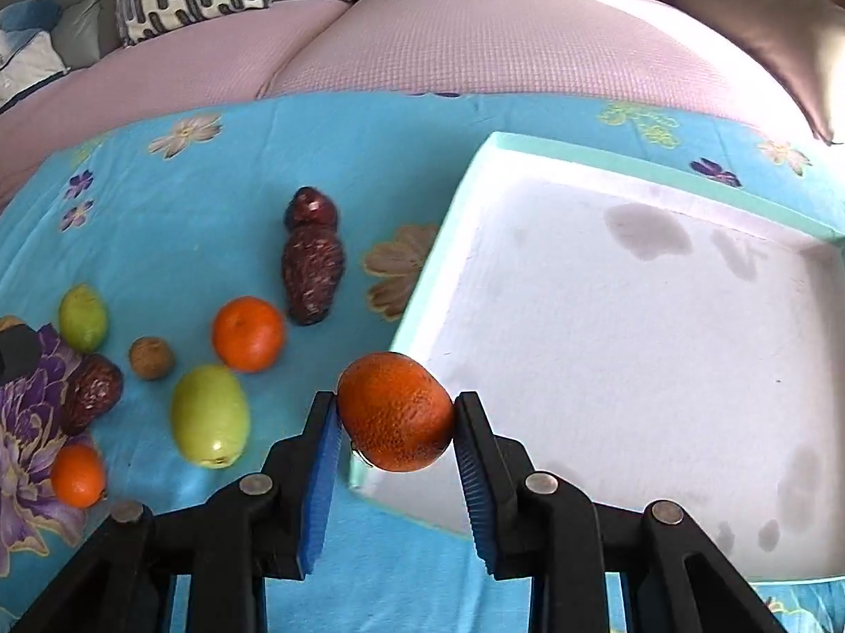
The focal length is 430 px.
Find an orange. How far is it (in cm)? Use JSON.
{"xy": [395, 411], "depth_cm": 10.6}
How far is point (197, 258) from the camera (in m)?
0.272
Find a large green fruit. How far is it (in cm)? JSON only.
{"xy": [210, 417], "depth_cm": 17.1}
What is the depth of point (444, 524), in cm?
15.8
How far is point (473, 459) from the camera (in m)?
0.090
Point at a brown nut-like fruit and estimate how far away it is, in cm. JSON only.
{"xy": [151, 357], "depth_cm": 20.7}
